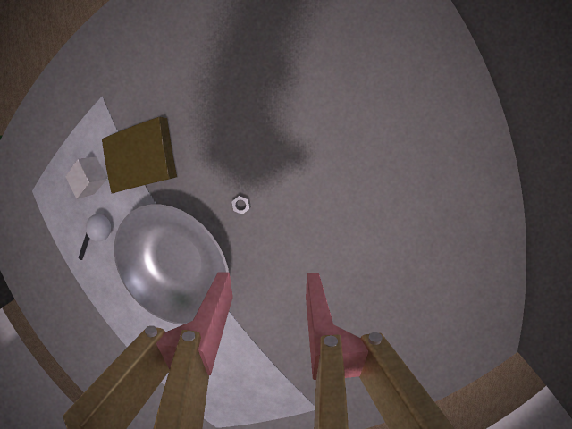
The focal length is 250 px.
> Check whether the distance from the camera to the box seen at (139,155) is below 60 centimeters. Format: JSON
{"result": true}
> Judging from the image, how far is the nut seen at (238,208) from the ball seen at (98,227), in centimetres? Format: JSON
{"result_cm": 20.1}
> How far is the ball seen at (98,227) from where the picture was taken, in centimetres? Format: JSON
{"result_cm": 27.9}
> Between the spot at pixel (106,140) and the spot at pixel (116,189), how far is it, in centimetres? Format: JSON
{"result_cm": 6.5}
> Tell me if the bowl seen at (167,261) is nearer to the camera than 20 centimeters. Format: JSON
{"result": false}
